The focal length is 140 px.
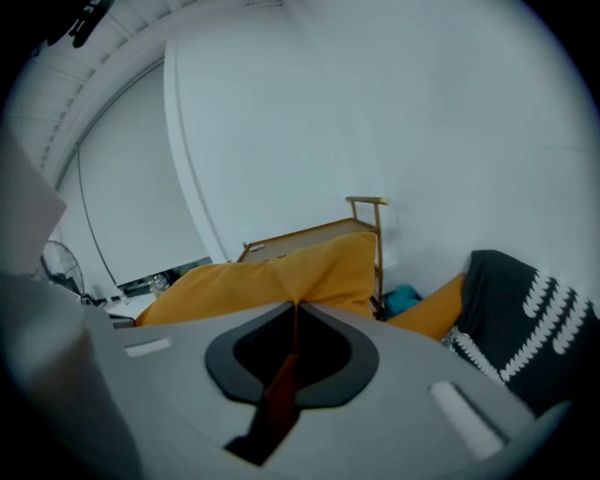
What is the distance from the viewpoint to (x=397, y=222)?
657 mm

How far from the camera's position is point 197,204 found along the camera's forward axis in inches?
28.56

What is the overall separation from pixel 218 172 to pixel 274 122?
421 millimetres

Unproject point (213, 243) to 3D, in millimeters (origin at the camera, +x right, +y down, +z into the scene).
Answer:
(-532, 45, 804)

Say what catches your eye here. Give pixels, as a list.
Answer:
- cloth (281,389)

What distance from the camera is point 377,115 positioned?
19.44 inches

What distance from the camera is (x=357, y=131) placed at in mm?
659

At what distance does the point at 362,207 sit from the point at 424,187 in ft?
1.18

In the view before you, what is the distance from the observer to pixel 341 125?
0.69 m

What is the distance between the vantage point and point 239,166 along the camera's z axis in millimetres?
708

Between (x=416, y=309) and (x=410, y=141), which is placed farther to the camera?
(x=410, y=141)

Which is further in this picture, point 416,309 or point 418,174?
point 418,174

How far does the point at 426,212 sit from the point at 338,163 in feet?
1.72

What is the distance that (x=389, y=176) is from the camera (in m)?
0.60

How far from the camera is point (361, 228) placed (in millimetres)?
633

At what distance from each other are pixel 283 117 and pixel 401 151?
2.067ft

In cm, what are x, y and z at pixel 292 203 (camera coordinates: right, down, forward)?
(-3.9, -18.4, 79.7)
